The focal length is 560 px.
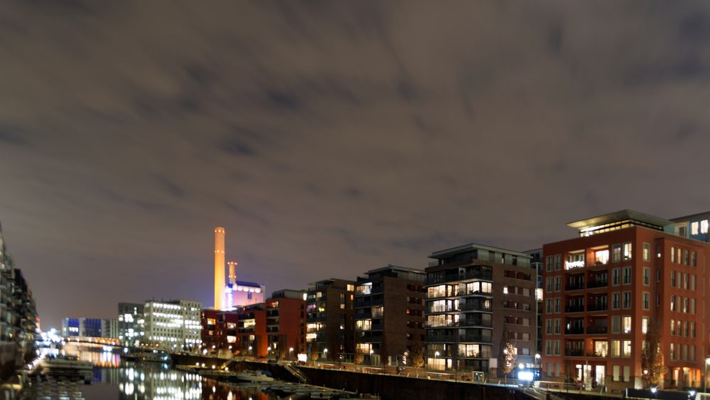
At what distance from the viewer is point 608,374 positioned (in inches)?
2857

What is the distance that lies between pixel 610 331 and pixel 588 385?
13866mm

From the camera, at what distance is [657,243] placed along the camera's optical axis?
241 ft

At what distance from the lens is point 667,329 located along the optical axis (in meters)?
70.4

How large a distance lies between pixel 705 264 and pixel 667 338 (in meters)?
13.4

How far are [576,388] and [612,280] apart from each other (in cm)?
1670

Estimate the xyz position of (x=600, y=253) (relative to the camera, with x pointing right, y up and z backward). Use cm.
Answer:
(3466, -748, -7981)

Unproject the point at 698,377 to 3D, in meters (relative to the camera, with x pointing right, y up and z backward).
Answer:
(43.90, -22.63, -72.06)

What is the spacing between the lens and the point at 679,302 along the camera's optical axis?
72.5 meters

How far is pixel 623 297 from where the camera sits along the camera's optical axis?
7362 centimetres

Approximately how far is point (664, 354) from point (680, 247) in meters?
14.4

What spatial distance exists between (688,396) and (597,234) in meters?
31.0

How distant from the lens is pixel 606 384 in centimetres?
7019

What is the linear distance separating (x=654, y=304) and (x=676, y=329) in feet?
13.7

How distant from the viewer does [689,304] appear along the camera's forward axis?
242ft

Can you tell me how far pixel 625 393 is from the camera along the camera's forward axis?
53.9m

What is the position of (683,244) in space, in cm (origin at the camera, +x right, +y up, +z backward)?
(4322, -585, -7431)

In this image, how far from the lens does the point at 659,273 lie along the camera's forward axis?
7262 centimetres
